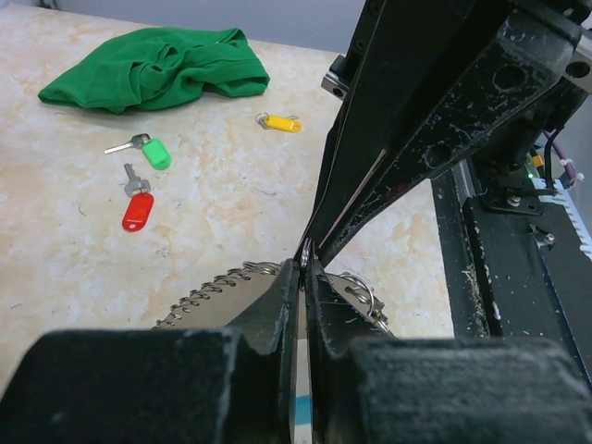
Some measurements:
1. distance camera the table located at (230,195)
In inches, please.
15.1 inches
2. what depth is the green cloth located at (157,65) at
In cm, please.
45.3 centimetres
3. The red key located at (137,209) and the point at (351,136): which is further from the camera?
the red key located at (137,209)
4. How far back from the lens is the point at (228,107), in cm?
48.6 centimetres
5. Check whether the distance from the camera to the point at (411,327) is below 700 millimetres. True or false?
true
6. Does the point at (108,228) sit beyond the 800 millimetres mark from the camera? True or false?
false
